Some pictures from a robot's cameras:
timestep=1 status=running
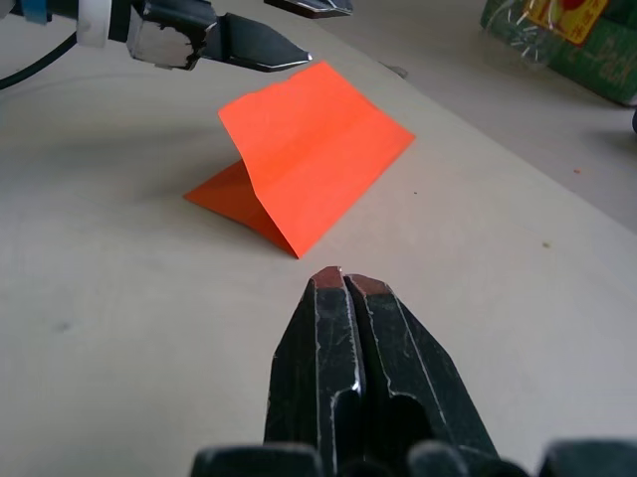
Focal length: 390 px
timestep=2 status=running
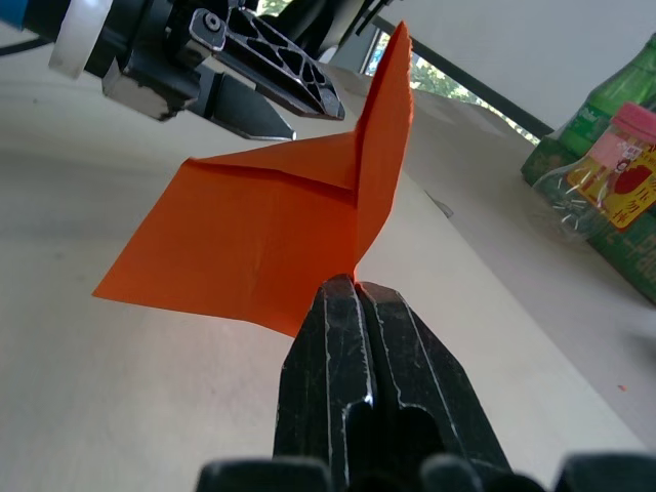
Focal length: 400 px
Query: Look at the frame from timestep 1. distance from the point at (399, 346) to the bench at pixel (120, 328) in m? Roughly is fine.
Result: 0.12 meters
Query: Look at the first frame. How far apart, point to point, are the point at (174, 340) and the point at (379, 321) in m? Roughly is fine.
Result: 0.10 meters
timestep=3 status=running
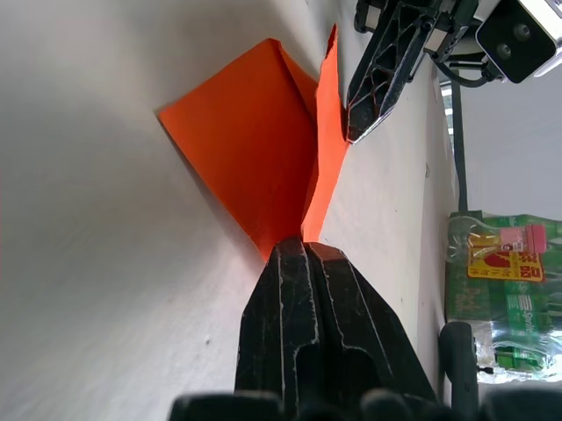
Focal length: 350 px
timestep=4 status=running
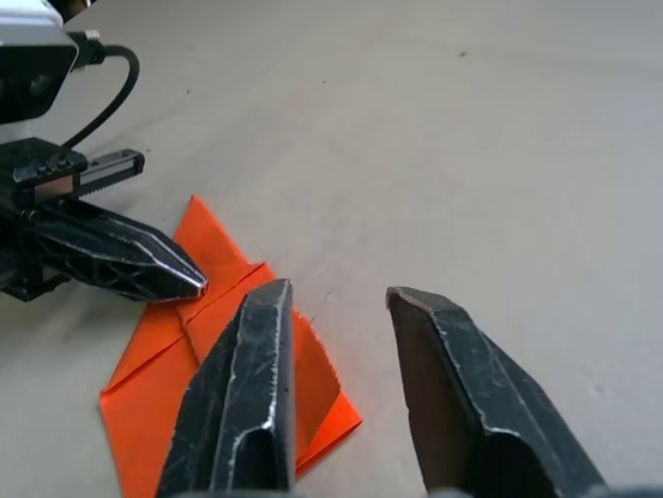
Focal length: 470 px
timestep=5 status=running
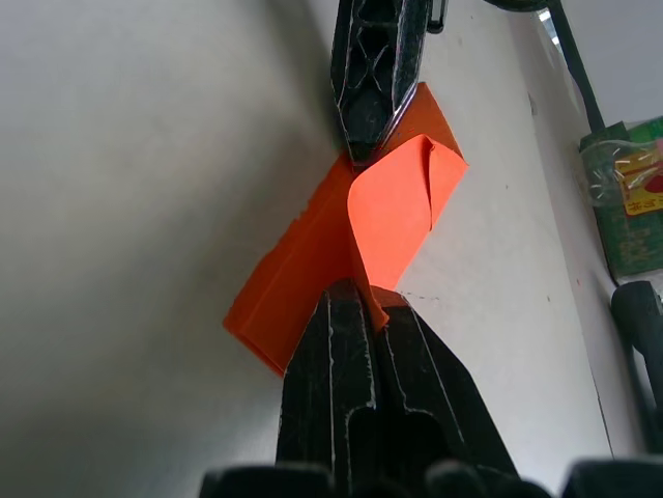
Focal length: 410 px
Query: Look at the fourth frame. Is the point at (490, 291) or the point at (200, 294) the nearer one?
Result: the point at (490, 291)
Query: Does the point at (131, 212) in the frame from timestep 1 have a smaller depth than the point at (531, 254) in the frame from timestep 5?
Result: yes
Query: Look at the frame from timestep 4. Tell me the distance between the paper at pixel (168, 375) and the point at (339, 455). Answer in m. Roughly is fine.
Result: 0.07 meters
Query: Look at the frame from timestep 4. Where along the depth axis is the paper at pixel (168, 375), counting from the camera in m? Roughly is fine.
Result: 0.17 meters
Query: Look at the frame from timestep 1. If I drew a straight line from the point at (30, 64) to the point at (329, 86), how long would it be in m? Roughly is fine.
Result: 0.20 meters
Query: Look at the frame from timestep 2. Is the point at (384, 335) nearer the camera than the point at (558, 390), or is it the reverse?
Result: the point at (384, 335)
